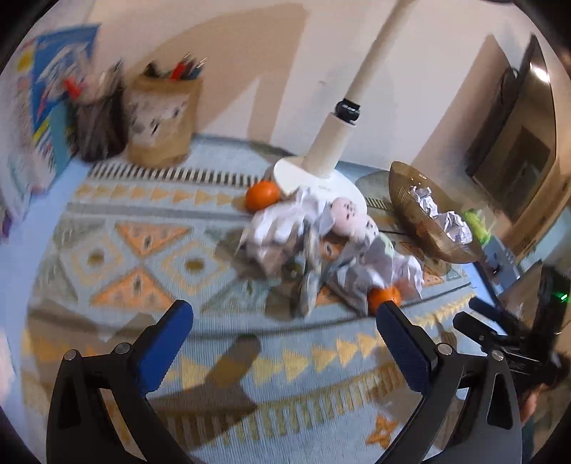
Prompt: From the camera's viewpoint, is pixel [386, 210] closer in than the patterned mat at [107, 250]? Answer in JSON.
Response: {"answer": false}

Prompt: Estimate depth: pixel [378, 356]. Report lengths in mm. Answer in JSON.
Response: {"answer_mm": 180}

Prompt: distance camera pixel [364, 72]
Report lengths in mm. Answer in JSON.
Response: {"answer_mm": 213}

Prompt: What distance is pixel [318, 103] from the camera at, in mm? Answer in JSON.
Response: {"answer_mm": 307}

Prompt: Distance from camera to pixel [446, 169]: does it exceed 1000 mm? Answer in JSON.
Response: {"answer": false}

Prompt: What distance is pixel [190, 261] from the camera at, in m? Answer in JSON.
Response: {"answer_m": 0.183}

